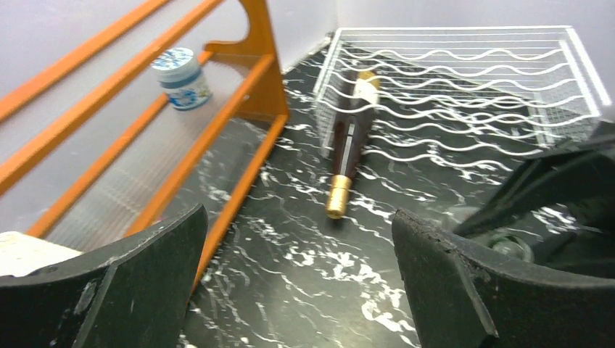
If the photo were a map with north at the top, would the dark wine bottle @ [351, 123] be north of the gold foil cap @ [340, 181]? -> Yes.
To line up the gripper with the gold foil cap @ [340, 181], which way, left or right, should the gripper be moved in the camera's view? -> Right.
